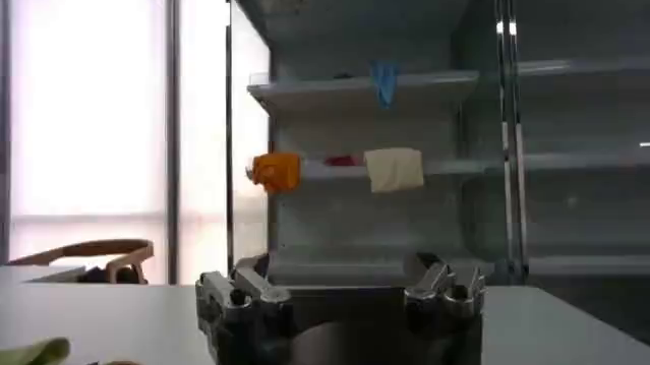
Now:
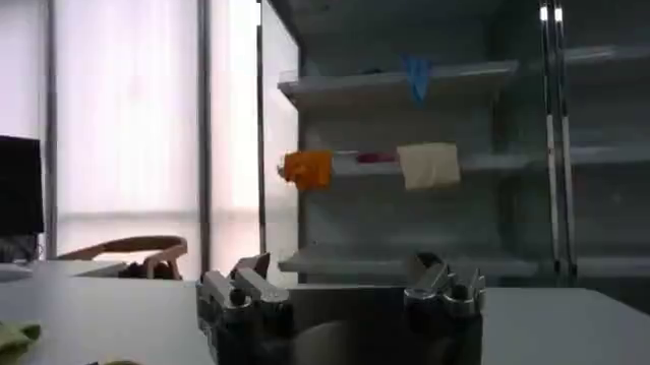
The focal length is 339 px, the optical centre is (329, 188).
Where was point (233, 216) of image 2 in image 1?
[201, 218]
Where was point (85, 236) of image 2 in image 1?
[41, 240]
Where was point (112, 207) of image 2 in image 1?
[71, 210]
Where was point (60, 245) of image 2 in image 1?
[13, 250]
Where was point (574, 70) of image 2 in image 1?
[526, 82]
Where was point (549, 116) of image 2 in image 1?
[504, 123]
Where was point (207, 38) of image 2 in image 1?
[175, 37]
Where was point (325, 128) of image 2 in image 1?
[294, 131]
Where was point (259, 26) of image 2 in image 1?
[228, 27]
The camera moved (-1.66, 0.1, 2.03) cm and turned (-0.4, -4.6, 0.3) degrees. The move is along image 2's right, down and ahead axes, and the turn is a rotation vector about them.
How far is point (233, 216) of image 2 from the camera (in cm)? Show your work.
Same point in image 1: (201, 218)
Lens distortion: small
Corrected for the turn = (201, 218) rotated by (0.4, 4.6, -0.3) degrees = (231, 215)
Parallax in x = 231 - 233 = -2 px, too small to triangulate
Depth ≈ 200.8 cm
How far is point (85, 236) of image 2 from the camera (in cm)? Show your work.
Same point in image 1: (41, 240)
Lens distortion: small
Corrected for the turn = (41, 240) rotated by (0.4, 4.6, -0.3) degrees = (85, 236)
Parallax in x = 85 - 85 = 0 px, too small to triangulate
Depth ≈ 226.5 cm
